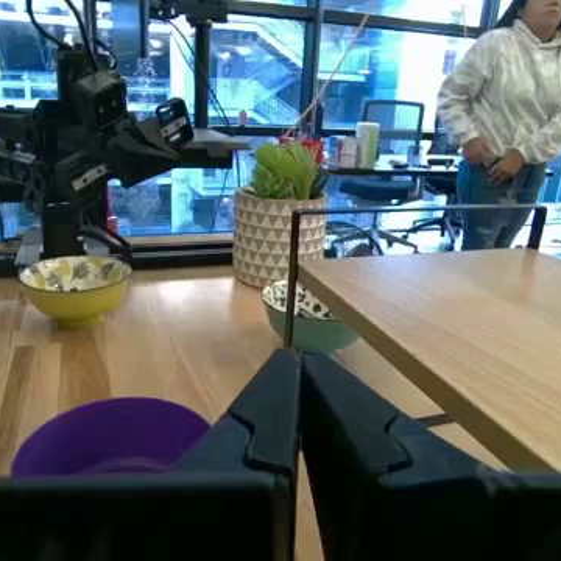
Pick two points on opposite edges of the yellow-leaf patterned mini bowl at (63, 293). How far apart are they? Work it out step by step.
Physical size ≈ 10.2 cm
Edge pixels: (25, 291), (125, 291)
Apparent size = 125 − 25 = 100 px
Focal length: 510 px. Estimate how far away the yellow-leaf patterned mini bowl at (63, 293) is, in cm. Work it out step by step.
Depth = focal length × physical size ÷ apparent size = 510 × 10.2 ÷ 100 = 52.0 cm
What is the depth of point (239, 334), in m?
0.55
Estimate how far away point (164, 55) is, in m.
3.13
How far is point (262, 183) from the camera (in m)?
0.70
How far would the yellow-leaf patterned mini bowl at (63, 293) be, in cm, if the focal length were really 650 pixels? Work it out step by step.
Depth = focal length × physical size ÷ apparent size = 650 × 10.2 ÷ 100 = 66.3 cm
